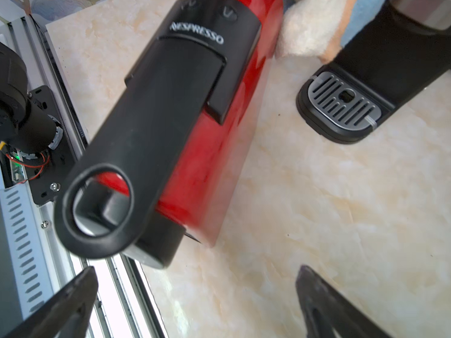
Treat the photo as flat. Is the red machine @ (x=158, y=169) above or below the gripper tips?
above

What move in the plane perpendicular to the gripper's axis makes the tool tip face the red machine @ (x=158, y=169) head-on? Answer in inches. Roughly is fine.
left: 1 inch; up: 2 inches

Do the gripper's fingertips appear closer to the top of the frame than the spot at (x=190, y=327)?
yes

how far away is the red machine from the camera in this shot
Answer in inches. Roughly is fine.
4 inches

